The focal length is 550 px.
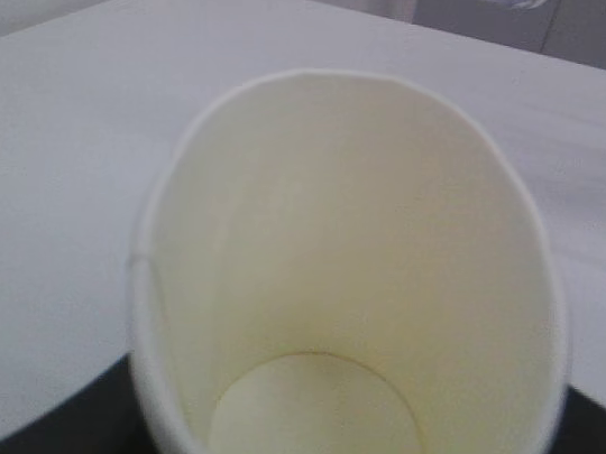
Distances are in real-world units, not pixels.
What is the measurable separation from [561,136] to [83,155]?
34.0 cm

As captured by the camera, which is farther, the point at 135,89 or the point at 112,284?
the point at 135,89

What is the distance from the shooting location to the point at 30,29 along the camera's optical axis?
0.46 metres

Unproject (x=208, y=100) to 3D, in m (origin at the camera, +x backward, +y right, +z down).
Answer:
(-0.396, -0.068, -0.092)

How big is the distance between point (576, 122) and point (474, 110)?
0.273 ft

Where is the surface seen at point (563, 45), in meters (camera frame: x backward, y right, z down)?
(-1.411, 0.680, -0.474)

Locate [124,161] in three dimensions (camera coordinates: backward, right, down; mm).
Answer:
(-322, -104, -38)

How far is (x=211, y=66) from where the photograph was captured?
17.47 inches

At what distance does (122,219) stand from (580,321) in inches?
9.00

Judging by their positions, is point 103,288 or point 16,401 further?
point 103,288

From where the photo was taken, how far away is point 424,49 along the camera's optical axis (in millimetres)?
539

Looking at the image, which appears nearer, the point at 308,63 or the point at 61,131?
the point at 61,131

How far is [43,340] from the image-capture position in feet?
0.73

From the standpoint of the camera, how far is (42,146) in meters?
0.33

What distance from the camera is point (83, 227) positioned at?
274mm

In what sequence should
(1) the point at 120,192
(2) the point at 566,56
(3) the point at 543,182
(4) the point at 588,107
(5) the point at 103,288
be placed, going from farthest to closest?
(2) the point at 566,56 → (4) the point at 588,107 → (3) the point at 543,182 → (1) the point at 120,192 → (5) the point at 103,288

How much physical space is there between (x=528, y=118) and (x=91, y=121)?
1.072 ft

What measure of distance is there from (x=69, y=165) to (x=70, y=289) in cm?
9.9

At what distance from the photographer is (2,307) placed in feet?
0.76

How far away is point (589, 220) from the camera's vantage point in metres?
0.33

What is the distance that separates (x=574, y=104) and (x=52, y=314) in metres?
0.43

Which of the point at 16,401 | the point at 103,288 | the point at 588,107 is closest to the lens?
the point at 16,401

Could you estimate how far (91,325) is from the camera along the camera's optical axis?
0.23 metres
